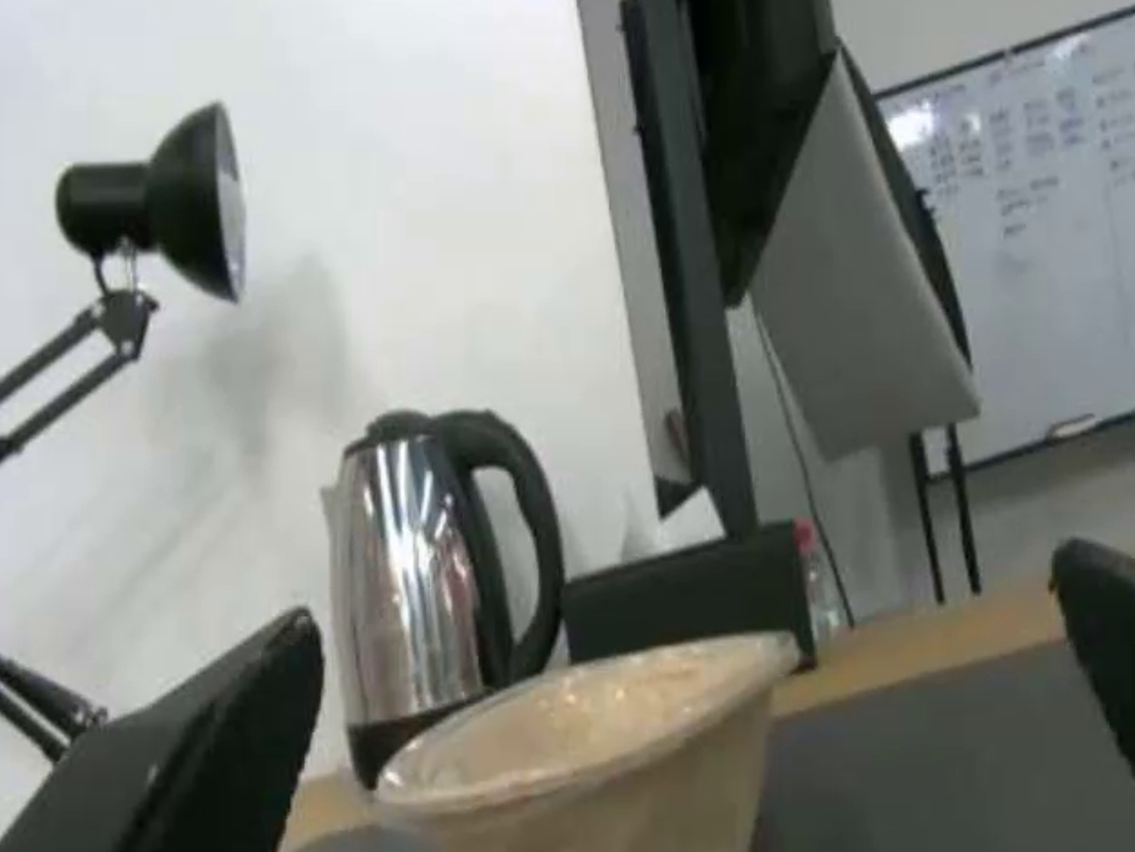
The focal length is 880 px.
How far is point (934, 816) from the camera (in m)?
0.399
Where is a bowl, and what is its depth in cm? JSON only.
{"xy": [588, 802], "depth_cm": 28.2}
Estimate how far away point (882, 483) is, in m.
2.782
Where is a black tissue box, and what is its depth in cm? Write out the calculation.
Location: (733, 584)
Edges: (565, 631), (805, 594)
Apparent size = sqrt((805 - 565)^2 + (631 - 594)^2) = 243 px
Real size: about 20.8 cm
Depth = focal length * real size / apparent size = 880 * 20.8 / 243 = 75.3 cm
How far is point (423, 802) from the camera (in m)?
0.294
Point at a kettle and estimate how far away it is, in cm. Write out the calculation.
Location: (425, 644)
Edges: (334, 603), (559, 593)
Apparent size = sqrt((559 - 334)^2 + (603 - 593)^2) = 225 px
Real size: about 19.5 cm
Depth = focal length * real size / apparent size = 880 * 19.5 / 225 = 76.3 cm
